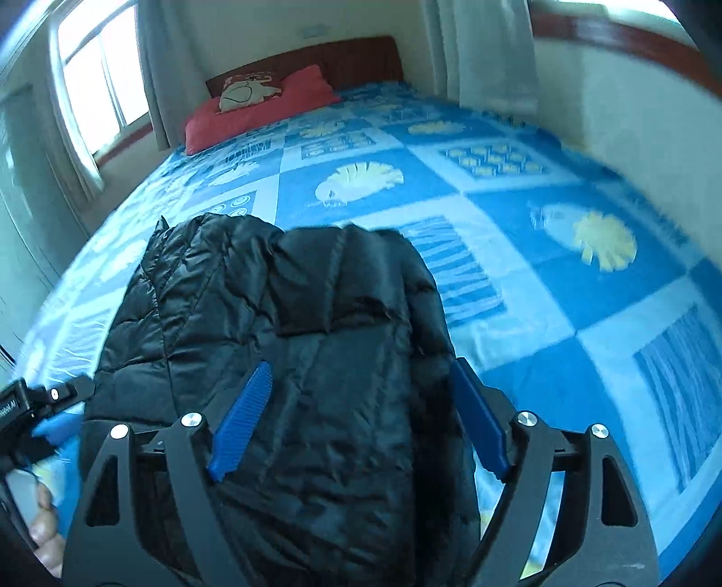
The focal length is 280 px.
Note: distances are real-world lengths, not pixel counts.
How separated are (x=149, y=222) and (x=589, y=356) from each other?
2.605 ft

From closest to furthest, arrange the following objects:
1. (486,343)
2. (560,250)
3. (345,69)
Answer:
(486,343)
(560,250)
(345,69)

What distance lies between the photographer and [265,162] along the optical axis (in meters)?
0.567

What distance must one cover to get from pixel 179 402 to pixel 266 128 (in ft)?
3.816

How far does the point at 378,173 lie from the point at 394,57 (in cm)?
147.4

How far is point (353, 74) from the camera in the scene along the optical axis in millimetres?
1254

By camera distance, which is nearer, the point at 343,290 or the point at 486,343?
the point at 343,290

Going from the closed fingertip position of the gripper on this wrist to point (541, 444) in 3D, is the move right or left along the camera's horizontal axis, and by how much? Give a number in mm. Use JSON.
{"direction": "right", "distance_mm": 46}

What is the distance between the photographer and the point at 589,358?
151 mm

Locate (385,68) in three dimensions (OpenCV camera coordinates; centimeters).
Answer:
(14.0, -132.9, 125.1)

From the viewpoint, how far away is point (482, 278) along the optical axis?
0.732 feet

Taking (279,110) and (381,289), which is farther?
(279,110)

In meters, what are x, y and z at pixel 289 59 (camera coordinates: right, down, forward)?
(-0.418, -1.338, 1.141)

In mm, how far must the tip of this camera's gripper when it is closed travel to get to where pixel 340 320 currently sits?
29

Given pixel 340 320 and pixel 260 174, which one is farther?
pixel 260 174

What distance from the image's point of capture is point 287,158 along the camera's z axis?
0.546 metres

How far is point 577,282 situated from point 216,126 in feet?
4.798

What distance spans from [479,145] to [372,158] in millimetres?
210

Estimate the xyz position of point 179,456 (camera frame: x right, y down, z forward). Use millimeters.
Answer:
(-45, 40, 48)

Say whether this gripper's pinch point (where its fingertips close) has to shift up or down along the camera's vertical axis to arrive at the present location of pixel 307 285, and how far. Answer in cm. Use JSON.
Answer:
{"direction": "up", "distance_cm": 4.0}

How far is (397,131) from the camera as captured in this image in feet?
1.877

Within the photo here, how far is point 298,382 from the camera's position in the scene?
0.125m

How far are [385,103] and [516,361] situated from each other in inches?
42.94

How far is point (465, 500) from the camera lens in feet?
0.279

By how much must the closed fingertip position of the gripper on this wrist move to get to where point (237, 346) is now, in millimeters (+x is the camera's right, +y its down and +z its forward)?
(-71, -6, 15)

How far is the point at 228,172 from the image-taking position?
596 millimetres

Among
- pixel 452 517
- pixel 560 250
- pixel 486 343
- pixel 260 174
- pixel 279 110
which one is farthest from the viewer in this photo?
pixel 279 110
